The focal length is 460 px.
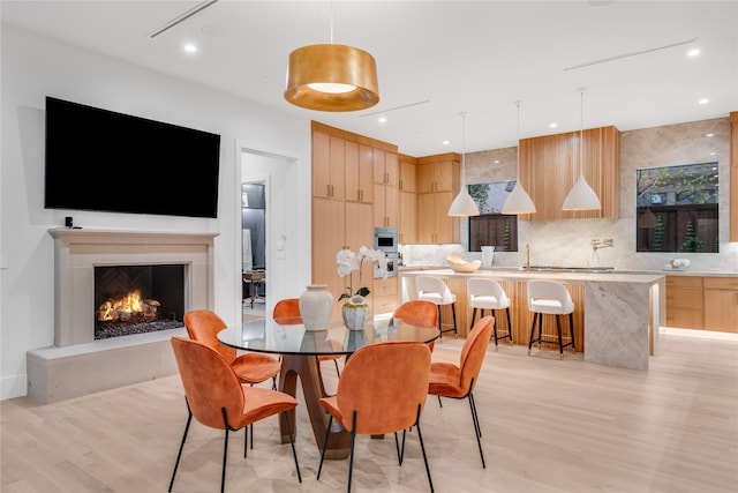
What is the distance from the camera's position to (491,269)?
763 cm

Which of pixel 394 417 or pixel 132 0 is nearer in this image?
pixel 394 417

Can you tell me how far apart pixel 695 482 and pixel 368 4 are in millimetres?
3548

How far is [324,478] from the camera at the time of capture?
7.99ft

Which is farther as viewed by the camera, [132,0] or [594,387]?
[594,387]

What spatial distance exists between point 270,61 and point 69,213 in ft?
7.43

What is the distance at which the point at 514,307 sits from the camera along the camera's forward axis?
5.69 metres

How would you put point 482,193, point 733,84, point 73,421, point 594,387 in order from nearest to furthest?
point 73,421 → point 594,387 → point 733,84 → point 482,193

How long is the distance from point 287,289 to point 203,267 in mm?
1564

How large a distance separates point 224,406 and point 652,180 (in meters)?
7.17

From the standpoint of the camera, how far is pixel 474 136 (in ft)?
24.7

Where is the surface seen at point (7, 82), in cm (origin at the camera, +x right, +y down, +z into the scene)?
(-292, -132, 374)

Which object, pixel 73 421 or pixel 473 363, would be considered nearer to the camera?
pixel 473 363

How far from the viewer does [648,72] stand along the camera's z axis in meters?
4.71

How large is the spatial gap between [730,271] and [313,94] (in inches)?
257

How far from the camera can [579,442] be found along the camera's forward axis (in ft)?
9.43

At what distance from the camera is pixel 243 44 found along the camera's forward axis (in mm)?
4051

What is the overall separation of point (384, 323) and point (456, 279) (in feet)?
10.2

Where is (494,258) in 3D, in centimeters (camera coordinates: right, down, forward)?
(228, 21, 845)

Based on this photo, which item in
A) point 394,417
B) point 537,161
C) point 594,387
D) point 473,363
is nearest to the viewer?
point 394,417

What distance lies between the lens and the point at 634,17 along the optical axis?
358cm

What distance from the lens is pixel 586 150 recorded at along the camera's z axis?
275 inches

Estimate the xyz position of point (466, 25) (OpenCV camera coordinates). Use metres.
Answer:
(0.78, -1.77, 3.73)
